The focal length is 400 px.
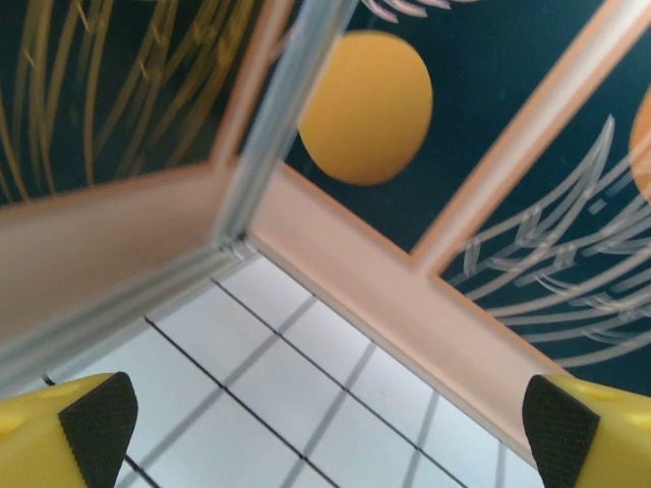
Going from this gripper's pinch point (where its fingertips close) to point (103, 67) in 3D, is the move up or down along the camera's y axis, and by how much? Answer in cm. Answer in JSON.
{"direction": "up", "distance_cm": 16.0}

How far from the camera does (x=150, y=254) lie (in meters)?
0.462

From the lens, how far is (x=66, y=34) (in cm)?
24.6

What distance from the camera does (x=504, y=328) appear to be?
49.2 centimetres

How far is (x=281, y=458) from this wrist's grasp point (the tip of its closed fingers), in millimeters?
308

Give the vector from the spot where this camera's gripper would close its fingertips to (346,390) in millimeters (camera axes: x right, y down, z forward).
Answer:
(24, 129, 358)

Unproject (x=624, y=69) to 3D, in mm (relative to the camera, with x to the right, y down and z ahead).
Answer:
(274, -161, 363)

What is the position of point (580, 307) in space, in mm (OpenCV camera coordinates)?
(287, 68, 445)

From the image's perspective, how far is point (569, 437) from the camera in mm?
78

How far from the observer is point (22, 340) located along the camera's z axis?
1.083 feet

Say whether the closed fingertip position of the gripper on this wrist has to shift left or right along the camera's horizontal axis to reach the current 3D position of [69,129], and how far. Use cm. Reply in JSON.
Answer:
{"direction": "left", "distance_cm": 18.5}

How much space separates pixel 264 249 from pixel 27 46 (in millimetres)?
384

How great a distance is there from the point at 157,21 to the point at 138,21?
0.016 m

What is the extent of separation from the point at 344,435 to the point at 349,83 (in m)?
0.391

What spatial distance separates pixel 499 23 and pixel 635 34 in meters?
0.113

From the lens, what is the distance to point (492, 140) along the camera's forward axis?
0.430 m

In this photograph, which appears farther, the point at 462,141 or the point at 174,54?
the point at 462,141

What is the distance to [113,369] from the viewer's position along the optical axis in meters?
0.349

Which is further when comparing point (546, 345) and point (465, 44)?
point (546, 345)

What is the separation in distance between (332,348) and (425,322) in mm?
135

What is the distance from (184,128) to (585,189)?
1.338 ft

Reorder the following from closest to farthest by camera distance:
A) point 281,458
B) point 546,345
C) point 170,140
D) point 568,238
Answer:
point 281,458
point 170,140
point 568,238
point 546,345

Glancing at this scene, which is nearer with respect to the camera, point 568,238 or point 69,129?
point 69,129

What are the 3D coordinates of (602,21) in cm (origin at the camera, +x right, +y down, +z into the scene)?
(25.1, -20.2, 35.8)

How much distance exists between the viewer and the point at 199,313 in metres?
0.438

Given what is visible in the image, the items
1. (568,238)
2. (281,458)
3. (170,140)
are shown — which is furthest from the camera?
(568,238)

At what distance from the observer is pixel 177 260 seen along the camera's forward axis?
1.616 ft
